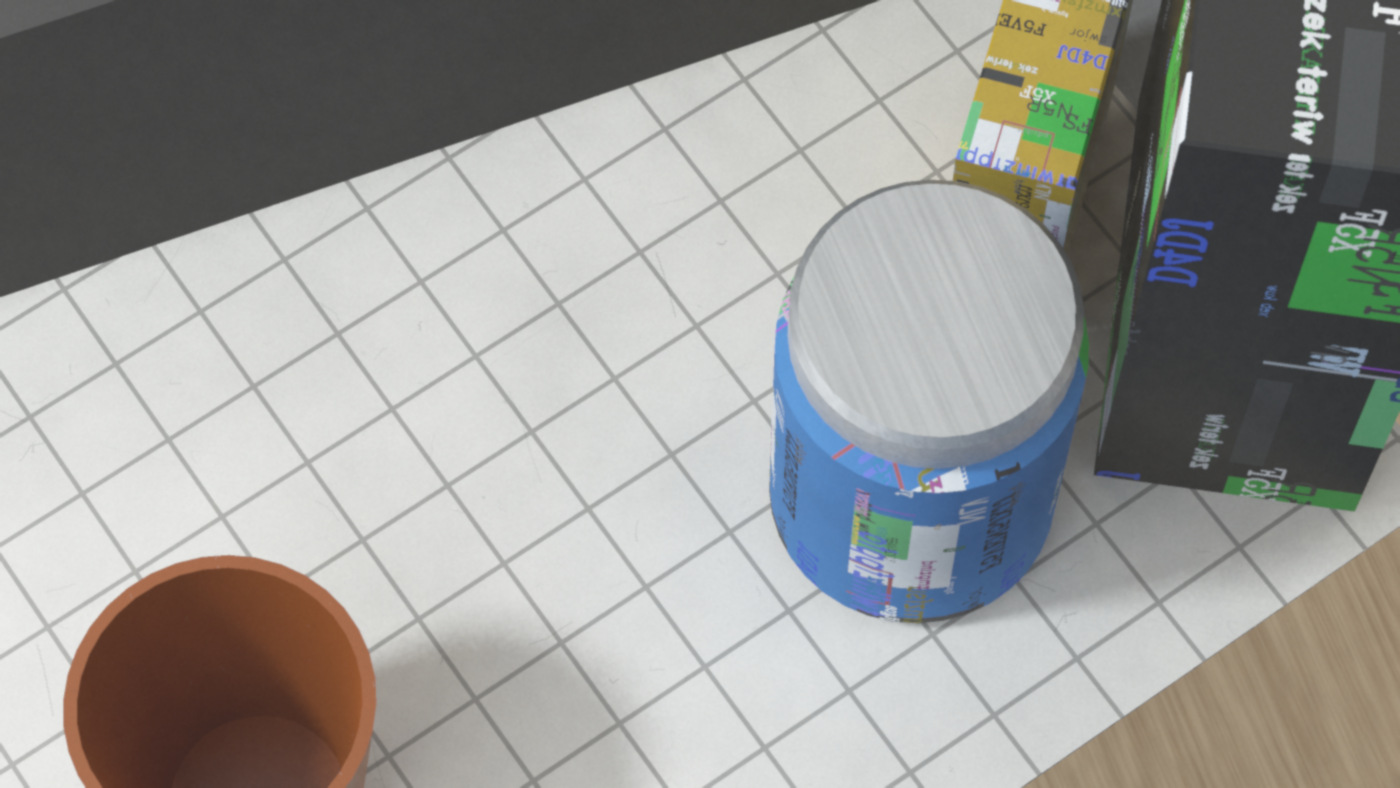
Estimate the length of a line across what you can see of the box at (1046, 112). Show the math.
Actual span ≈ 3.2 cm
Opposite edges: (975, 92), (1102, 128)
Span in pixels = √((1102 - 975)² + (128 - 92)²) = 132 px
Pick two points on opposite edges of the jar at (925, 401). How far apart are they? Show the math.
Actual span ≈ 6.6 cm
Opposite edges: (774, 365), (1071, 436)
Span in pixels = √((1071 - 774)² + (436 - 365)²) = 305 px
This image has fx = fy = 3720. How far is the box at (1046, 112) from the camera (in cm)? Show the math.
Depth = focal length · actual span / span in pixels = 3720 · 3.2 / 132 = 90.2 cm
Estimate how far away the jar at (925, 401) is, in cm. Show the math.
Depth = focal length · actual span / span in pixels = 3720 · 6.6 / 305 = 80.5 cm
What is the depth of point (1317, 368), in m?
0.819
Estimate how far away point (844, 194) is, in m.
0.926
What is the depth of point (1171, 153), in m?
0.754
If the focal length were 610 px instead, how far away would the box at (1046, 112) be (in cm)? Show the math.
Depth = focal length · actual span / span in pixels = 610 · 3.2 / 132 = 14.8 cm
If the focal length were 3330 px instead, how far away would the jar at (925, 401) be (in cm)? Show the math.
Depth = focal length · actual span / span in pixels = 3330 · 6.6 / 305 = 72.1 cm
